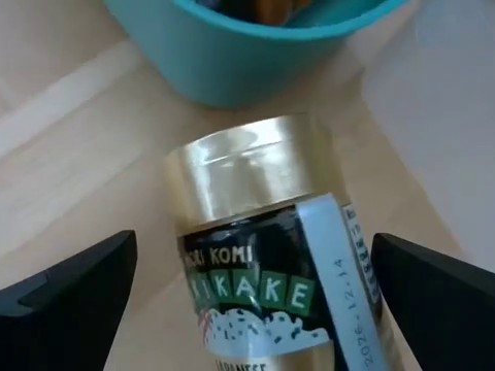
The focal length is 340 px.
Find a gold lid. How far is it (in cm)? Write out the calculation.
Position in the image: (261, 165)
Endpoints: (244, 125), (261, 211)
Size in the image = √((261 - 244)² + (211 - 125)²) = 88 px
True size ≈ 2.2 cm
Depth = focal length · true size / size in the image = 340 · 2.2 / 88 = 8.5 cm
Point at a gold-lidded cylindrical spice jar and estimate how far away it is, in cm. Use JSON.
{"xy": [285, 289], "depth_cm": 7.9}
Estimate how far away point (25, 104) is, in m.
0.136
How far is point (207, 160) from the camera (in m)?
0.084
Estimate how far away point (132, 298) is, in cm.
13.3
